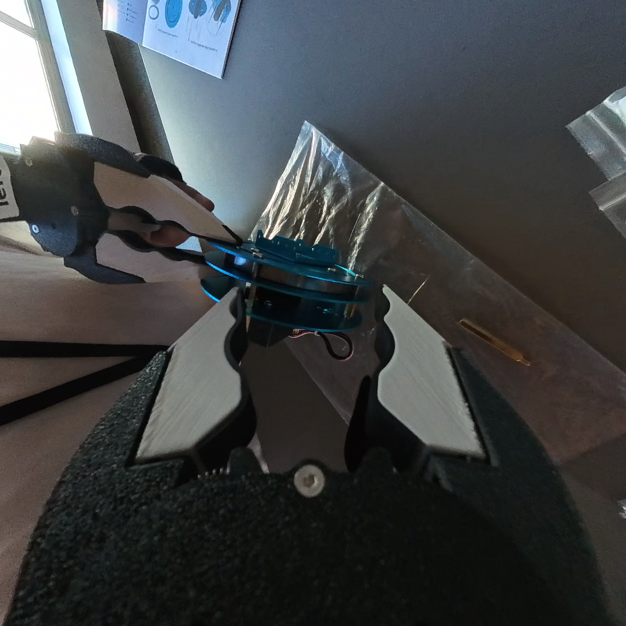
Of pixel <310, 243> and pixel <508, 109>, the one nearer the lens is pixel <508, 109>.
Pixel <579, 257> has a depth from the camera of 5.9 inches.
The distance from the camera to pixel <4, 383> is 8.4 inches.
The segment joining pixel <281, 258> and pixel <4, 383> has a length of 10.0 inches.
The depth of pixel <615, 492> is 5.9 inches.
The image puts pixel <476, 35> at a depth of 6.5 inches.
